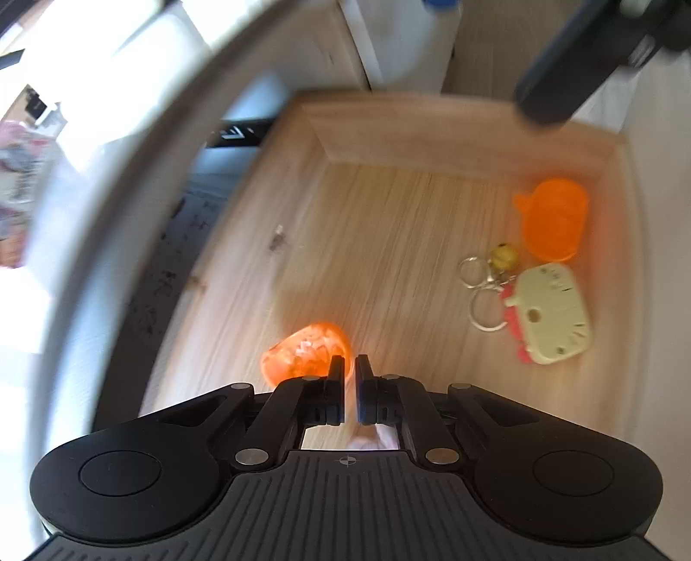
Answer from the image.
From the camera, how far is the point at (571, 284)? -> roughly 0.149 m
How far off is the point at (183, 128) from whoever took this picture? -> roughly 0.081 m
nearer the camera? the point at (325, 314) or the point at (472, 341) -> the point at (472, 341)
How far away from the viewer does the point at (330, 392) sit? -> roughly 0.103 m
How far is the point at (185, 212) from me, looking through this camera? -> roughly 0.390 m
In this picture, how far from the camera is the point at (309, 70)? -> roughly 0.190 m
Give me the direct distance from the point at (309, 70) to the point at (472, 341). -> roughly 0.209 m
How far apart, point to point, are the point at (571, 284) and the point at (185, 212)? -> roughly 0.429 m
